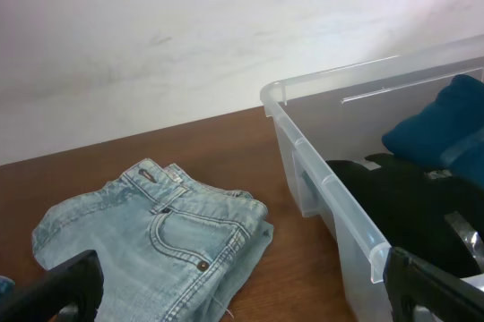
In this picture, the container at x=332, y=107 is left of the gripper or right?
right

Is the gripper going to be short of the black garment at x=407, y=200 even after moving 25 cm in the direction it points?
nope

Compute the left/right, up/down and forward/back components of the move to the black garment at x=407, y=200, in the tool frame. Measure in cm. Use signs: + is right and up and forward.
[13.6, -6.5, 13.5]

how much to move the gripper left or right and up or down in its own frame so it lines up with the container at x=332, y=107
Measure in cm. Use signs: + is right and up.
[10.7, -2.5]

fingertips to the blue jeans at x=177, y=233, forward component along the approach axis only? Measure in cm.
16.8

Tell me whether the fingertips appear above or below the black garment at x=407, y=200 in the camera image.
below

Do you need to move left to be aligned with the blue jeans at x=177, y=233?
yep

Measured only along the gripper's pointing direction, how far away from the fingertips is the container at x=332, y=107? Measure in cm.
28.1

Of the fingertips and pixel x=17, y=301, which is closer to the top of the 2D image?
the fingertips

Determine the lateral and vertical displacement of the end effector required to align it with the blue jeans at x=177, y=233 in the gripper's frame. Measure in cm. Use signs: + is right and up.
[-7.1, -12.7]

